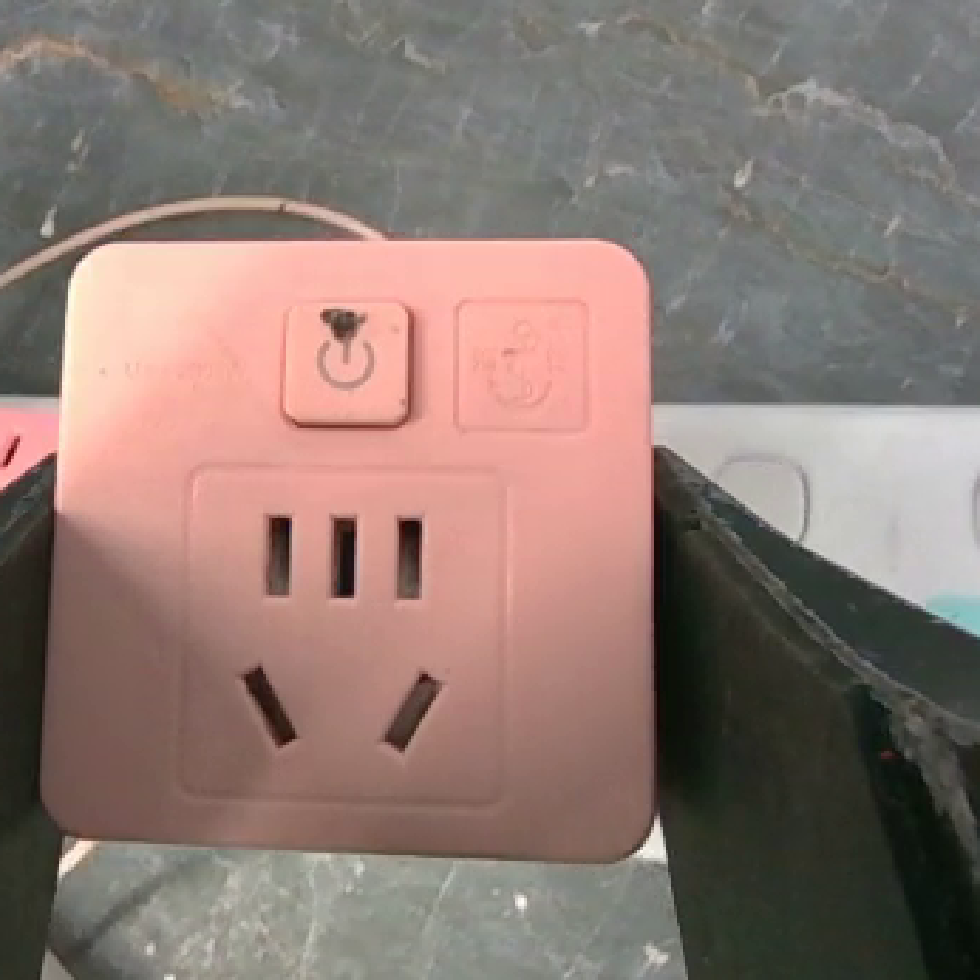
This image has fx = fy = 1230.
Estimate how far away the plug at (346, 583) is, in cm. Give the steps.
Physical size ≈ 5.7 cm
Edge pixels: (346, 245), (346, 848)
Size in the image = 848 − 245 = 603 px
Distance = focal length × physical size ÷ size in the image = 1230 × 5.7 ÷ 603 = 11.6 cm
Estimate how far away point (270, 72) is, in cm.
31.8
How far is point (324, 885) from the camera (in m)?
0.25
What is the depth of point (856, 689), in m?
0.08
